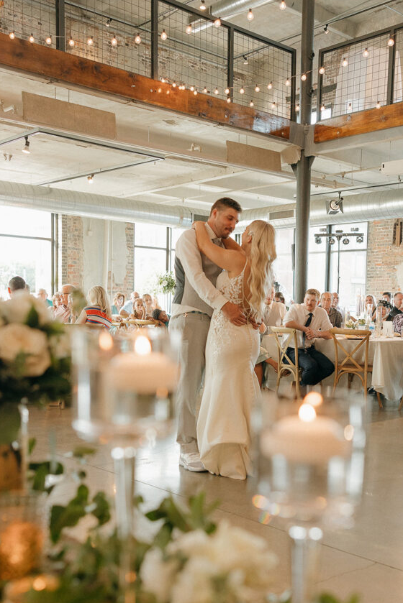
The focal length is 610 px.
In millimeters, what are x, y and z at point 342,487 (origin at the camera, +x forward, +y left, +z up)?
(761, -175, -231)

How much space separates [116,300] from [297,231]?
626 centimetres

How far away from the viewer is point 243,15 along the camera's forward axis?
10.6 m

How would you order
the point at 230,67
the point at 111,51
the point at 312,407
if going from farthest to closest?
the point at 111,51 → the point at 230,67 → the point at 312,407

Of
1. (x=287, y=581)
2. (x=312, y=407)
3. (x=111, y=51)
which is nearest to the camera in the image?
(x=312, y=407)

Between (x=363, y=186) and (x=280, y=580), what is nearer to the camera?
(x=280, y=580)

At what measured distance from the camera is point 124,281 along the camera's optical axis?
16.1 meters

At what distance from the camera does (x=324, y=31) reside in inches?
385

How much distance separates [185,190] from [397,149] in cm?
500

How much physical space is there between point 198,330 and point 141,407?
10.3 ft

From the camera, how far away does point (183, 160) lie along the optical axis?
10020 millimetres

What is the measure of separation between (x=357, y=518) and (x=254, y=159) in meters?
6.53

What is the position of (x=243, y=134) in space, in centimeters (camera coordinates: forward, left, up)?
(827, -57, 228)

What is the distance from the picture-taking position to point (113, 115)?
7.47m

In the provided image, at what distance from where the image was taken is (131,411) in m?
0.91

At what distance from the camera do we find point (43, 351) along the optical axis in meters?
1.11

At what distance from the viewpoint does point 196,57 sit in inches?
458

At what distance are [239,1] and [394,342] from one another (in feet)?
19.1

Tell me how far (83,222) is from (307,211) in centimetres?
826

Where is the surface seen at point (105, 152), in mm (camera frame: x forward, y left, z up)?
(9798, 1542, 2392)

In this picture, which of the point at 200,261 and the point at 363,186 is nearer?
the point at 200,261

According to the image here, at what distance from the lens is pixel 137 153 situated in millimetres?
9040

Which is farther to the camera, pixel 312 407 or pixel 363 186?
pixel 363 186
